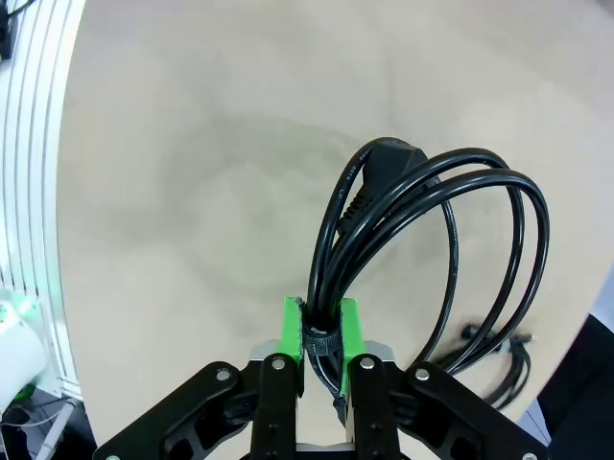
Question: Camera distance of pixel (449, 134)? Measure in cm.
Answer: roughly 24.6 cm

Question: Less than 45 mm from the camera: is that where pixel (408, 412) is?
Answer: no

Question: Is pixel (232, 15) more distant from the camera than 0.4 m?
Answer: no

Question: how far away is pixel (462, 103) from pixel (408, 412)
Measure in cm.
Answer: roughly 23.1 cm

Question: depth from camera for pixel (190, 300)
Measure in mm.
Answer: roughly 286 mm

